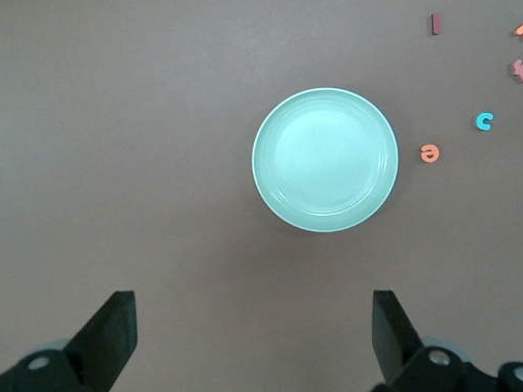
Operator: I need to point straight at the green plate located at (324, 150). How much left/right, how much up/down? I need it in cm. No need to be exact.
Robot: 7 centimetres right, then 2 centimetres up
